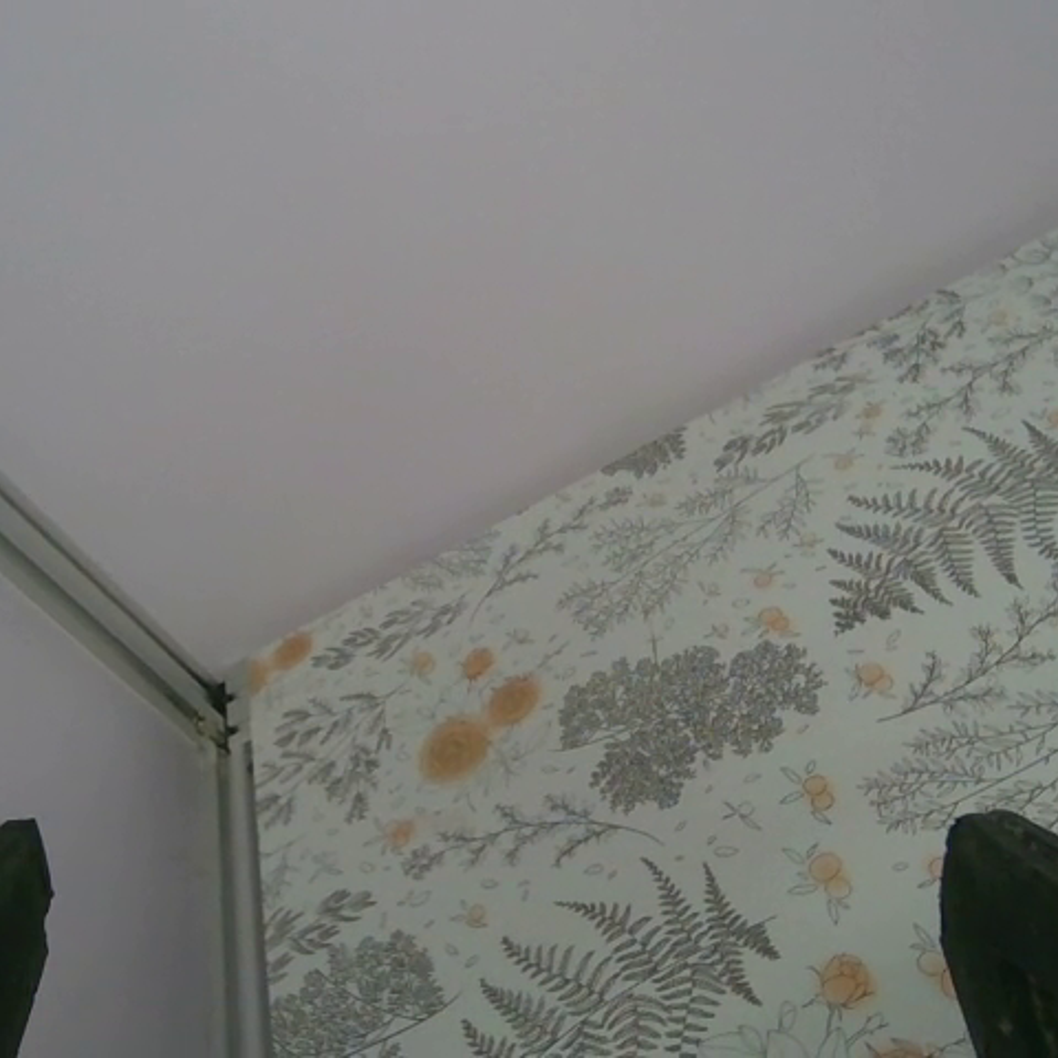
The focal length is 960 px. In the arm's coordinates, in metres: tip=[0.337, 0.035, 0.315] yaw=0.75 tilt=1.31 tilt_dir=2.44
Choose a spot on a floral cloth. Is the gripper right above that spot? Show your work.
Floral cloth: pixel (995, 574)
Spot straight below the gripper: below the picture
Gap right in the picture: about 0.124 m
Gap up in the picture: about 0.268 m
Picture right, in the arm's axes = (cos(yaw), sin(yaw)) = (cos(0.75), sin(0.75)) = (0.732, 0.682)
Picture up, in the arm's axes = (-sin(yaw), cos(yaw)) = (-0.682, 0.732)
Move = gap right * picture right + gap up * picture up = 0.124 * (0.732, 0.682) + 0.268 * (-0.682, 0.732) = (-0.092, 0.281) m
New position = tip + move = (0.337, 0.035) + (-0.092, 0.281) = (0.245, 0.316) m
Distance to move = sqrt((-0.092)^2 + 0.281^2) = 0.296 m
Lined up (within 0.02 m)? 0.296 >= 0.02, so no
